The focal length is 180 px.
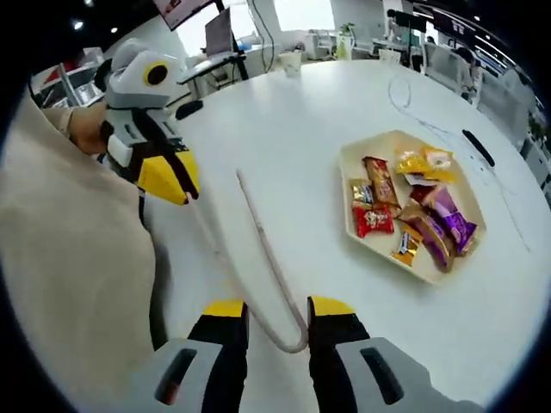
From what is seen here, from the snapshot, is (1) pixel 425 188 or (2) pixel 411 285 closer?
(2) pixel 411 285

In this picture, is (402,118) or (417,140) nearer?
(417,140)

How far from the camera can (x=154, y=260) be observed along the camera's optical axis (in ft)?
0.633

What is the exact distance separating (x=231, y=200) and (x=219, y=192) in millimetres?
29

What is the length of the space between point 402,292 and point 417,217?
0.078 m

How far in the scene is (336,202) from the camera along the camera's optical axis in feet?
0.668

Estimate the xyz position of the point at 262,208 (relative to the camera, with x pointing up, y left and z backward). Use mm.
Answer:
(5, 20, -218)

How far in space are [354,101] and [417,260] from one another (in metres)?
0.361

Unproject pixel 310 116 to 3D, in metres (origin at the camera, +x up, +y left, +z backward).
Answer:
(0.186, -0.061, -0.313)

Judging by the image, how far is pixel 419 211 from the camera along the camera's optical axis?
0.152 m

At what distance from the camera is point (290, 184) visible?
0.754 feet

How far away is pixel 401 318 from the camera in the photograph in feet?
0.401

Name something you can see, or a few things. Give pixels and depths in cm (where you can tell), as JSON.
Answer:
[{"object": "cup", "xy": [294, 62], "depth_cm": 44.1}, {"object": "thin cable", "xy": [413, 120]}, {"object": "round white table", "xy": [293, 129], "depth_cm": 29.7}]

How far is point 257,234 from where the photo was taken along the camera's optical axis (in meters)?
0.201

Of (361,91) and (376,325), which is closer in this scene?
(376,325)

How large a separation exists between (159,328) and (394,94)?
68.8cm

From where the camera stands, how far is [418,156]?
174mm

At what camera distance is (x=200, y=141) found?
342mm
